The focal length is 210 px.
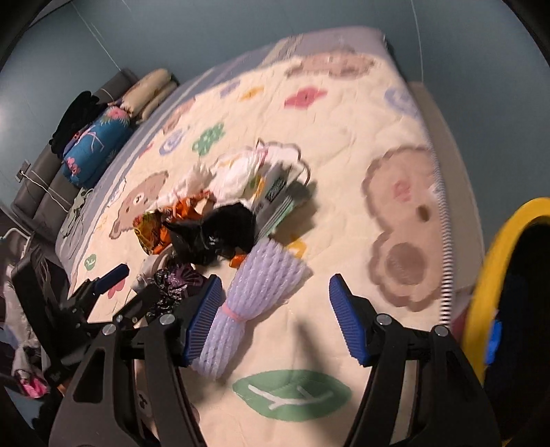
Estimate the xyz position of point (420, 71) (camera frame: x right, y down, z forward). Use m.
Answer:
(1.032, -1.083, 0.939)

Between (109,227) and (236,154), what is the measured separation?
44.2cm

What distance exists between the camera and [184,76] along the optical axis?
1515mm

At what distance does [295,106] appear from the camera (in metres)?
0.350

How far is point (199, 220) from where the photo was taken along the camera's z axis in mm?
215

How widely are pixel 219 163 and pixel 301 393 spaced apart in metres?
0.357

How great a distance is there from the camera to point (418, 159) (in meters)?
0.203

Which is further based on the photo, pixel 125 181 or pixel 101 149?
pixel 101 149

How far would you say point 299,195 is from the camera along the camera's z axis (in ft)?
0.707

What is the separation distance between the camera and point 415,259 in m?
0.152

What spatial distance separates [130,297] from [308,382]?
0.317m

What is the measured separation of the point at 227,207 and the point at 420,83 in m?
1.714

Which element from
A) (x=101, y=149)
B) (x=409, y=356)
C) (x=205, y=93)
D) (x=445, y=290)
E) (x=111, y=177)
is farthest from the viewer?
(x=101, y=149)

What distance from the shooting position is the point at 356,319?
0.269 ft

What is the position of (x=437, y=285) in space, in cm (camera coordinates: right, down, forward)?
(13.7, 5.3, 13.5)

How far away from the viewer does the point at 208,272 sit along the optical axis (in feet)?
0.810

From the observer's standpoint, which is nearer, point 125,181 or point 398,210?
point 398,210
